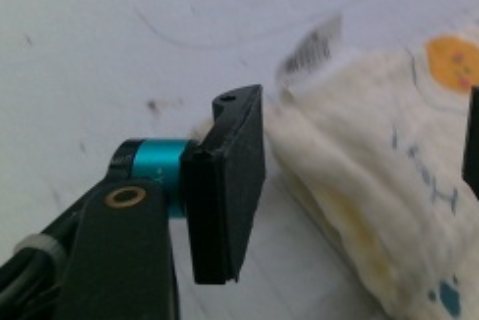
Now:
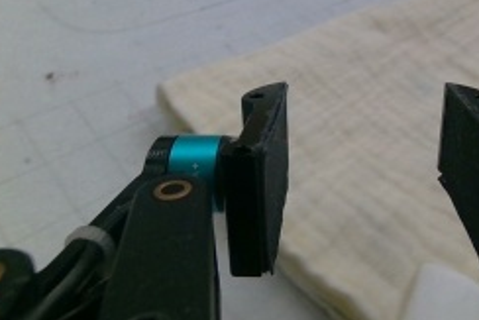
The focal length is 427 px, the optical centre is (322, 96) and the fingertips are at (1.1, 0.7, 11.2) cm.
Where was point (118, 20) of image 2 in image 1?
[221, 33]
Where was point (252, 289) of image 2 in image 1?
out of view
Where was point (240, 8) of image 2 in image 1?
[351, 19]
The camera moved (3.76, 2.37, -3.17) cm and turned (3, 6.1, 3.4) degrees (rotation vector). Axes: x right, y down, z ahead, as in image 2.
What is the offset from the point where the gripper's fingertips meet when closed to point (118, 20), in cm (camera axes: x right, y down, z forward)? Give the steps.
Match in image 1: (221, 33)
Lens distortion: small
Corrected for the turn = (221, 33) rotated by (-3, -6.1, -3.4) degrees = (169, 62)
Disparity in x = 169 - 118 = 51 px
Pixels from centre = 169 - 322 = -153 px
Depth = (focal length * move right - pixels from centre * move ahead) / disparity = (427 * 3.76 - (-153) * (-3.17)) / 51 = (1605.52 - 485.01) / 51 = 1120.51 / 51 = 22.0 cm
Right of the camera = (x - centre x) * depth / focal length = (118 - 322) * 22.0 / 427 = -10.5 cm
Down from the camera = (y - centre y) * depth / focal length = (20 - 96) * 22.0 / 427 = -3.9 cm
Offset = (right, down, depth) - fingertips = (-10.5, -3.9, 22.0) - (1.1, 0.7, 11.2) = (-11.6, -4.6, 10.8) cm
Is that point where the fingertips would close? no
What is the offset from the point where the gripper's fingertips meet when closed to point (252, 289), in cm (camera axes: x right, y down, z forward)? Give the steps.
Match in image 1: out of view, so can't triangulate
Estimated depth ~ 13.9 cm
Right of the camera = (x - centre x) * depth / focal length = (252 - 322) * 13.9 / 427 = -2.3 cm
Down from the camera = (y - centre y) * depth / focal length = (289 - 96) * 13.9 / 427 = 6.3 cm
Offset = (right, down, depth) - fingertips = (-2.3, 6.3, 13.9) - (1.1, 0.7, 11.2) = (-3.4, 5.6, 2.7) cm
Is that point where the fingertips would close? no
